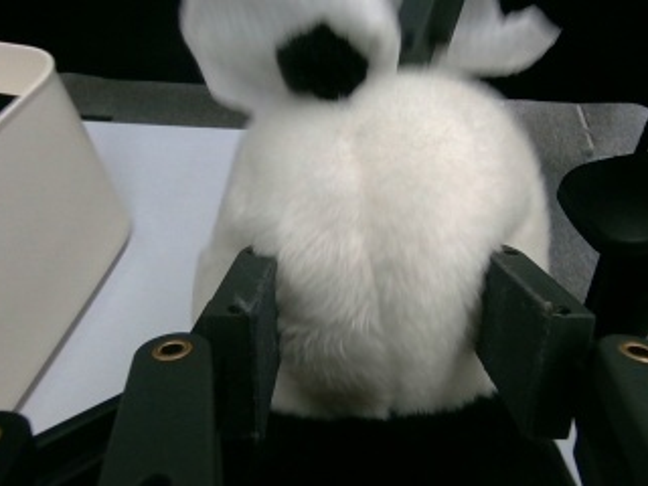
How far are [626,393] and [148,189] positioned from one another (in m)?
0.40

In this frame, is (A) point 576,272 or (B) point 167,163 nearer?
(B) point 167,163

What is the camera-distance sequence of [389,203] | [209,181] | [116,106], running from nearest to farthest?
[389,203]
[209,181]
[116,106]

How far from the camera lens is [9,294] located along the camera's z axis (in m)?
0.25

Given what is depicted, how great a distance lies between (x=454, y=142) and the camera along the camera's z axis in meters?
0.09

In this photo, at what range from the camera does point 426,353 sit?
3.63 inches

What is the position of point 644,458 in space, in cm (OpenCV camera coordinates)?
(3.6, 2.4, 4.8)

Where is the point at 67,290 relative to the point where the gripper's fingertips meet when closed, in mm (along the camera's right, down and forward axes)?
(-185, 25, 186)

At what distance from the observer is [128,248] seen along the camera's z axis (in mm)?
358

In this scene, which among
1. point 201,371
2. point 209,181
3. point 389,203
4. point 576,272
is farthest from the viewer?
point 576,272

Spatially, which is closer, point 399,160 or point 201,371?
point 201,371

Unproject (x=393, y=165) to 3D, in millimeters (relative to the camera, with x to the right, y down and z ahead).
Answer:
(15, -17, 93)

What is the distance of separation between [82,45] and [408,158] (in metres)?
1.64

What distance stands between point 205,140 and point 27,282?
8.76 inches

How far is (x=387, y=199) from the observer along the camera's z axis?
92 millimetres

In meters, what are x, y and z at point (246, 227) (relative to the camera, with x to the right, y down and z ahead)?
(-0.018, -0.003, 0.102)

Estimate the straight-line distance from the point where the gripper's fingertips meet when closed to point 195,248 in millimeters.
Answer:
268

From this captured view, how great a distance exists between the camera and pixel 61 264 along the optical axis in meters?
0.29

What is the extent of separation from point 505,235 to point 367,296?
3.5cm

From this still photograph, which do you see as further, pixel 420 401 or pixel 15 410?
pixel 15 410

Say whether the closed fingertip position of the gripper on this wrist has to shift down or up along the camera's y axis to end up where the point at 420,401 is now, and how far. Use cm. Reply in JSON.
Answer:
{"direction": "down", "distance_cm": 2.7}

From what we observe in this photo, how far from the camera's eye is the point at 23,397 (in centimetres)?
28.5

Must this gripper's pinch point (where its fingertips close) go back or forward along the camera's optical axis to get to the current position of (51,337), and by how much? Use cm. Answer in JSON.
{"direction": "forward", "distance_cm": 17.9}

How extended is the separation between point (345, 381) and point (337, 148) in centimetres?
5.0

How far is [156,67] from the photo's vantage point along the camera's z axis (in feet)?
4.68

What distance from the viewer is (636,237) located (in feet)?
1.01
